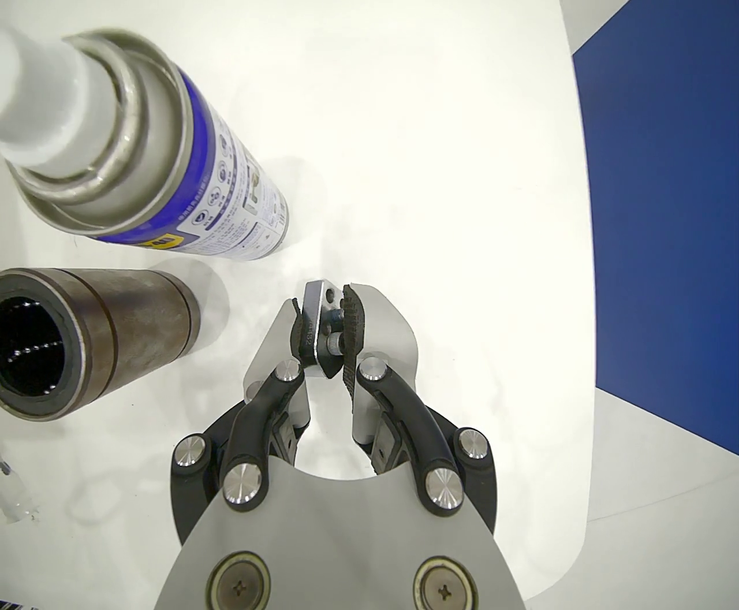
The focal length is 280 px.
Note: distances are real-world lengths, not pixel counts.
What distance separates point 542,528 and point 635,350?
1.496ft

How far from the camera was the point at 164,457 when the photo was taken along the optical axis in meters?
0.157

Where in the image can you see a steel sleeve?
(133, 323)

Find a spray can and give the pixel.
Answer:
(231,190)

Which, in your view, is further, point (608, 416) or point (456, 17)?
point (608, 416)

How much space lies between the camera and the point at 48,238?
0.146 m

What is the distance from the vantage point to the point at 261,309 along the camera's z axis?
5.87 inches

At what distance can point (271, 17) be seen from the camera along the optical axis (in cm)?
13.7

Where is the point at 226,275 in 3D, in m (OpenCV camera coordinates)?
(-0.068, -0.013, 0.148)

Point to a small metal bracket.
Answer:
(317, 341)

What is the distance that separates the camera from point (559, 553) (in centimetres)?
16.1

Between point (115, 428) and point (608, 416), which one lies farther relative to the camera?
point (608, 416)

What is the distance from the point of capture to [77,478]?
15.7 cm

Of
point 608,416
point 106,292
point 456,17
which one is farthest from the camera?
point 608,416

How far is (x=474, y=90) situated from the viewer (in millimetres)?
139

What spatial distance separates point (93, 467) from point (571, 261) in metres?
0.299

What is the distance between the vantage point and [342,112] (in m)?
0.140

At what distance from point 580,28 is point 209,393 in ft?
4.456

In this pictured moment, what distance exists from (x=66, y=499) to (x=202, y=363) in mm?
129

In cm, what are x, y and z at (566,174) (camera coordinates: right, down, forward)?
(11.5, -6.9, 14.2)
